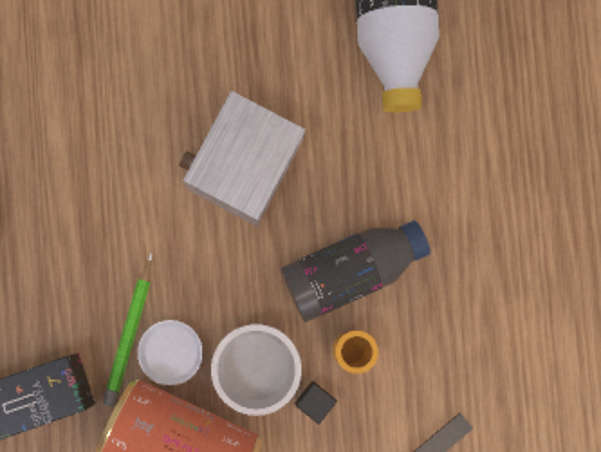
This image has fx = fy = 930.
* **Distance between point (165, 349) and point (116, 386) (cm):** 4.8
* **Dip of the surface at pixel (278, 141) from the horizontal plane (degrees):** 0
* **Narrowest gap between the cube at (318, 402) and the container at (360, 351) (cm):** 2.3
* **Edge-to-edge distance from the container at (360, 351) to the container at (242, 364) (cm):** 2.7
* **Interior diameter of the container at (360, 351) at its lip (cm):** 2.4
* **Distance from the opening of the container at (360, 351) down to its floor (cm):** 4.1
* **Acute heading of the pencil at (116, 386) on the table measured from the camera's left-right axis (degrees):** 75
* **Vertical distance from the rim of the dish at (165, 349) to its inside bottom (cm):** 1.0
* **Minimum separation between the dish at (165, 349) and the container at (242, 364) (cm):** 1.1
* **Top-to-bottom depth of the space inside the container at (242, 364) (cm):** 3.8
